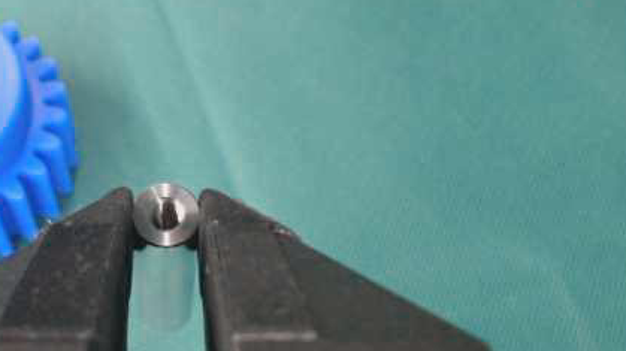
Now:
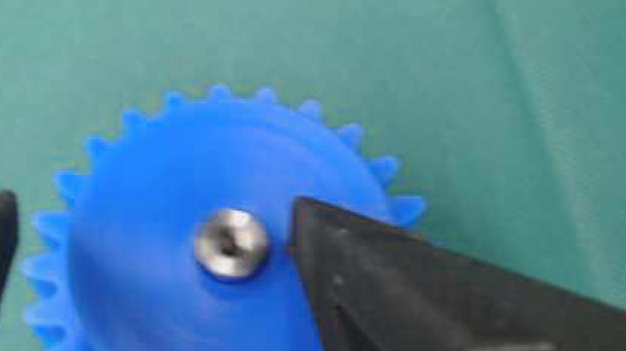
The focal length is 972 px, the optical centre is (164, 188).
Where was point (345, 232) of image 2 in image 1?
on the gripper
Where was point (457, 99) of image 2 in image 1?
[114, 17]
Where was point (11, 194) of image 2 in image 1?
moved
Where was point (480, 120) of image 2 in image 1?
[129, 28]
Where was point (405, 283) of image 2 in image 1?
on the gripper
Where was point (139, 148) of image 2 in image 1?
out of view
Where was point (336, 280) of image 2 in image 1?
on the gripper
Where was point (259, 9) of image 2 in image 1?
out of view
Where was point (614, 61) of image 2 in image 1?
out of view
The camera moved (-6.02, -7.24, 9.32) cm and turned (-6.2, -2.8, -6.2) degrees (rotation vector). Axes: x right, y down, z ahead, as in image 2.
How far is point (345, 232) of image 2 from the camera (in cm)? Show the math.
In image 1: it moves with the camera, so can't triangulate
Estimated depth ≈ 13.7 cm
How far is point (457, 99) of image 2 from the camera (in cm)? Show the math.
In image 1: (114, 17)
Lens distortion: small
With the camera's turn undone = (114, 17) rotated by (6.2, 2.8, 6.2) degrees = (186, -96)
Disparity in x = 186 − 457 = -271 px
Pixels from centre = 186 − 164 = 22 px
Depth = (focal length × move right − pixels from centre × move ahead) ÷ disparity = (972 × (-6.02) − 22 × 9.32) ÷ (-271) = (-5851.44 − 205.04) ÷ (-271) = -6056.48 ÷ (-271) = 22.3 cm
